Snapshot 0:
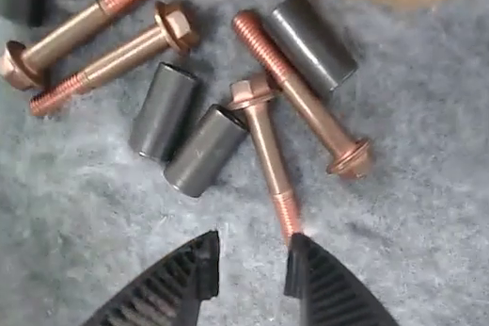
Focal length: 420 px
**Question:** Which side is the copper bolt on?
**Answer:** left

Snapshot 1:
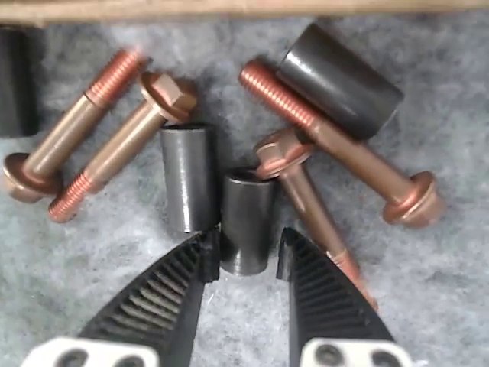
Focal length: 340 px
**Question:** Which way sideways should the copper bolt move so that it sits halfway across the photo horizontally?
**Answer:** left

